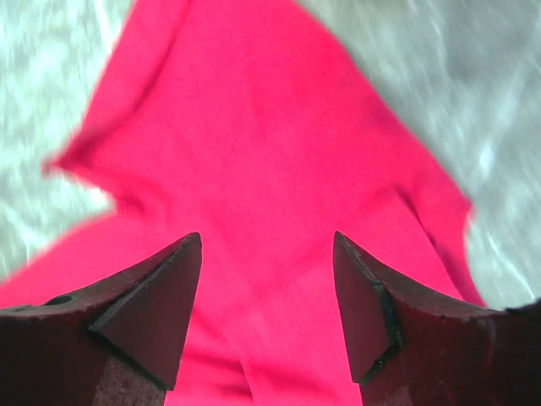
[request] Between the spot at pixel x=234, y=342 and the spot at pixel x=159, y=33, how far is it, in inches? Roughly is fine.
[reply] About 10 inches, straight-line.
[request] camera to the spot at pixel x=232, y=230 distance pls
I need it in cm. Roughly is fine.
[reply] Close to 27 centimeters.
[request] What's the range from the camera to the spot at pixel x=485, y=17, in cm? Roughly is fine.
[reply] About 21 centimeters.
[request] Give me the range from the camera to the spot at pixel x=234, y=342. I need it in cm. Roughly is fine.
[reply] Somewhere near 30 centimeters.
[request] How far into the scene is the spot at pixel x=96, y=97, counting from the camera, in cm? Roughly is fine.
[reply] It's about 25 centimeters away.
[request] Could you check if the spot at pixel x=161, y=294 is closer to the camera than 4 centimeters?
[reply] No.
